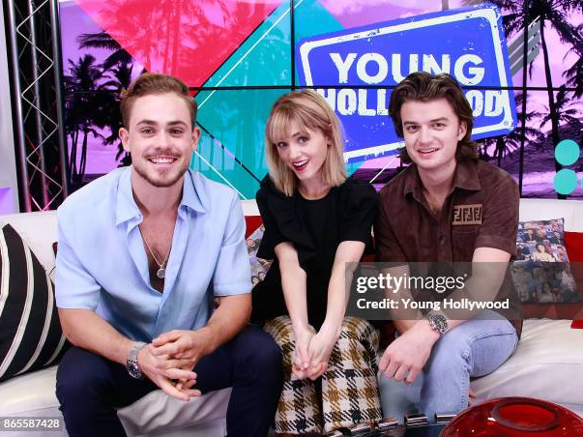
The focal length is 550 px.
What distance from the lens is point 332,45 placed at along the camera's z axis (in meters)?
4.03

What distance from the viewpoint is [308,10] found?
4019 millimetres

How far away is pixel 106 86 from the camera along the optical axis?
404 cm

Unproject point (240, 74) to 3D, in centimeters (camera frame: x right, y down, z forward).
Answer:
(-37, -105, 402)

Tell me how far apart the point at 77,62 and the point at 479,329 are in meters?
3.51

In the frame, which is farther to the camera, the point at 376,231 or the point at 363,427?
the point at 376,231

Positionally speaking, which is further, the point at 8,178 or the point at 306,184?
the point at 8,178

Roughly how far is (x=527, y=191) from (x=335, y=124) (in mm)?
3185

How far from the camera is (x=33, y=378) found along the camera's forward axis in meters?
1.59

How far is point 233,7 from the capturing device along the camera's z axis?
3991 mm

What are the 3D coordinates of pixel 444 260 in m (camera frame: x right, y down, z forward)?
(0.47, 0.13, 1.68)

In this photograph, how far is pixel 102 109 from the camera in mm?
4056

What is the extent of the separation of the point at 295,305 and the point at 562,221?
128 cm

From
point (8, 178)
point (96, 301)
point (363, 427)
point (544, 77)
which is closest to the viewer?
point (363, 427)

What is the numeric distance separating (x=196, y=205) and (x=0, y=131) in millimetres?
2420

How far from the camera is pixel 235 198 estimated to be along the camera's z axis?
1.70 meters

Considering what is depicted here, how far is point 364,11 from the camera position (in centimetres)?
405

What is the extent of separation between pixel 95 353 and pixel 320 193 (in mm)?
819

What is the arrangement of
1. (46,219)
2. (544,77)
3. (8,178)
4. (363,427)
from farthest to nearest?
(544,77) > (8,178) > (46,219) > (363,427)

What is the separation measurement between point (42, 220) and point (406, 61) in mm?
2892

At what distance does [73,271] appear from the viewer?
151cm

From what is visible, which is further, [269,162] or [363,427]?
[269,162]

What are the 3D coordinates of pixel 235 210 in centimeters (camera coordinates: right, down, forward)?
(-17, -3, 168)
